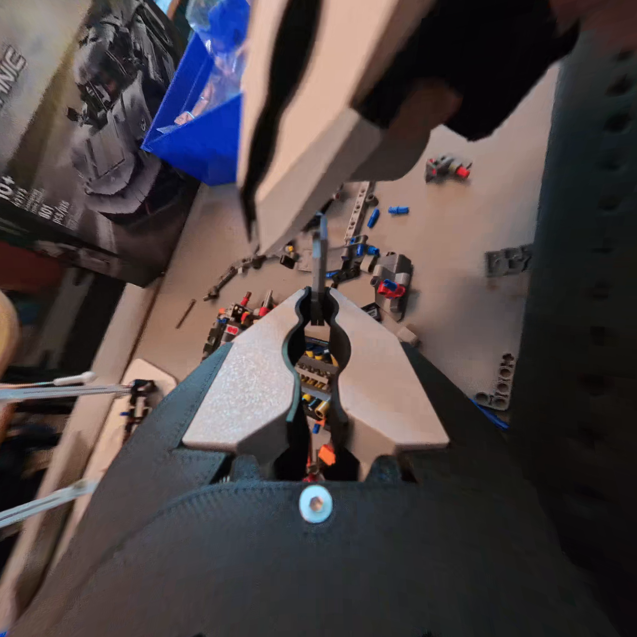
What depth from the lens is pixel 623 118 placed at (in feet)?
0.43

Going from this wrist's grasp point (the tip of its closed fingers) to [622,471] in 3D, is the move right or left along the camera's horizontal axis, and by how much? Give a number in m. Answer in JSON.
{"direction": "right", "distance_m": 0.115}

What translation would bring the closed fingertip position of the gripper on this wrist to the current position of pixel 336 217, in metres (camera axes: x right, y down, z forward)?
(0.017, -0.083, 0.109)

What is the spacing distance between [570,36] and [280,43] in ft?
0.29

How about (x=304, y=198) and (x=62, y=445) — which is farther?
(x=62, y=445)

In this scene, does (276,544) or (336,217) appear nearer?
(276,544)

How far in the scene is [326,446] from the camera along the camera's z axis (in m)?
0.19

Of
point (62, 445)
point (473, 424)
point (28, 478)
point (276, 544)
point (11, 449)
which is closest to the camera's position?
point (276, 544)

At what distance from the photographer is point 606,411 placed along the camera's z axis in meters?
0.11

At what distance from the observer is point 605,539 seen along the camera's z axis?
9.9cm

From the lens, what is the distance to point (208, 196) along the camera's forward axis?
0.45m

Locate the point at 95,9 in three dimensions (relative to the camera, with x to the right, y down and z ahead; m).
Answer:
(-0.298, -0.412, 0.357)

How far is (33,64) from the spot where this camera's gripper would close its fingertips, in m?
0.48

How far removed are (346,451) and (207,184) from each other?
470 mm

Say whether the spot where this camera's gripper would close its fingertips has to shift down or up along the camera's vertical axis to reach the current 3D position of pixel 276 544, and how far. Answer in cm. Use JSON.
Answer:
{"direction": "down", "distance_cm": 5.3}

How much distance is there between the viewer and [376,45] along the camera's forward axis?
0.06m

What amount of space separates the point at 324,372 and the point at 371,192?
168mm

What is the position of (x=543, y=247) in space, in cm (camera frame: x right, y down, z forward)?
(11.8, -3.7, 14.1)

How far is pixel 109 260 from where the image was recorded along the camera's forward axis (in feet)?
1.38

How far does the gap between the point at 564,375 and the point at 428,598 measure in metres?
0.12

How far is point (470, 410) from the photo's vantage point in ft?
0.23

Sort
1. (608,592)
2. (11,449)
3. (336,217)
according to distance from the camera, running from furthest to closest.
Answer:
(11,449) > (336,217) > (608,592)

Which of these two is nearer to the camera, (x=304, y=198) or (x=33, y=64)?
(x=304, y=198)

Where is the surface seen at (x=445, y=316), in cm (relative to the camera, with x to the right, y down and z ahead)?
(8.3, -0.1, 17.4)

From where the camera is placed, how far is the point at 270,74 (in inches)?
3.24

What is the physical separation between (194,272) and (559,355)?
16.33 inches

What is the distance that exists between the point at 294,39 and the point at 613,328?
6.44 inches
